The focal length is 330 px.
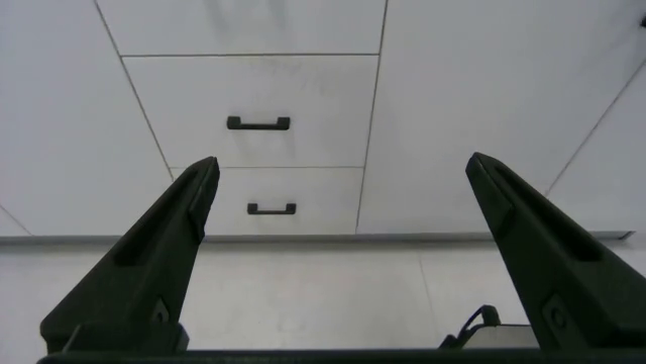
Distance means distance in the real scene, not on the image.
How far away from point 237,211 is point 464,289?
564mm

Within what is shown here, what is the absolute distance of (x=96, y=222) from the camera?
2.402 ft

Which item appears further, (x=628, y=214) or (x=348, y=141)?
(x=628, y=214)

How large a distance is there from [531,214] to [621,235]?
1.091 metres

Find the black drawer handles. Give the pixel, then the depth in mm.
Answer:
[258, 126], 532 mm

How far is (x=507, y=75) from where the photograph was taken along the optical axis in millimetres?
503

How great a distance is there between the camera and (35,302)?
0.749 meters

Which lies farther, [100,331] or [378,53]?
[378,53]

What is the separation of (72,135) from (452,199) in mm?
731

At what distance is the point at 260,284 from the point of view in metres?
0.793

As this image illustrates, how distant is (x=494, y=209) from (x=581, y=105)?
59.0 cm

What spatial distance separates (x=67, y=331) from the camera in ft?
0.216

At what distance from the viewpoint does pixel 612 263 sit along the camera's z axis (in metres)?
0.079

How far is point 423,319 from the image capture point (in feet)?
2.461

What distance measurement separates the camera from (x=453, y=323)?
2.442 ft

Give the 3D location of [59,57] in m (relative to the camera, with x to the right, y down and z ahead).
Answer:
(-0.380, -0.186, 0.477)

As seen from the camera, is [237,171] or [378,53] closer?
[378,53]

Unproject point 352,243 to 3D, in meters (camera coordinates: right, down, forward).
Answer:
(0.080, 0.149, 0.869)
